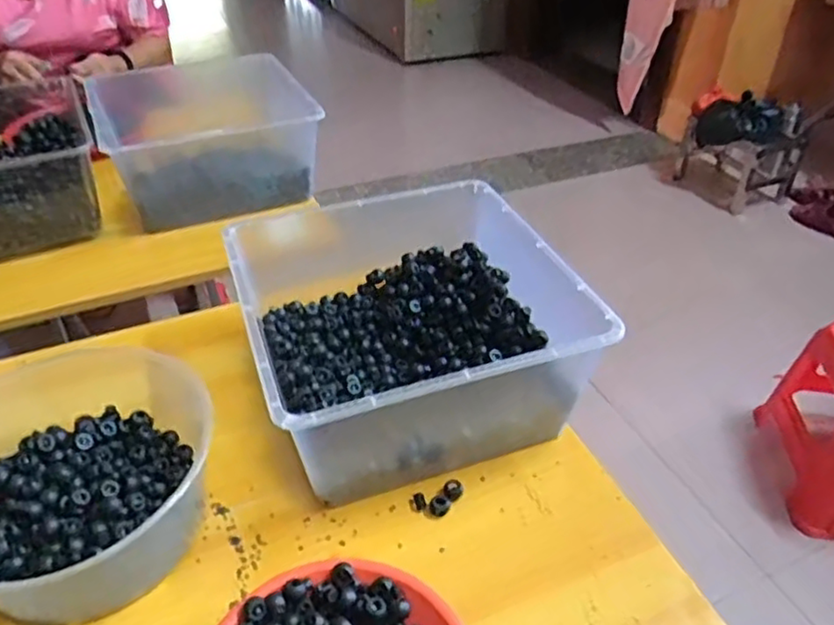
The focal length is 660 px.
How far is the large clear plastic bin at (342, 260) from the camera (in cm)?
67.3
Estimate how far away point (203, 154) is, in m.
0.892
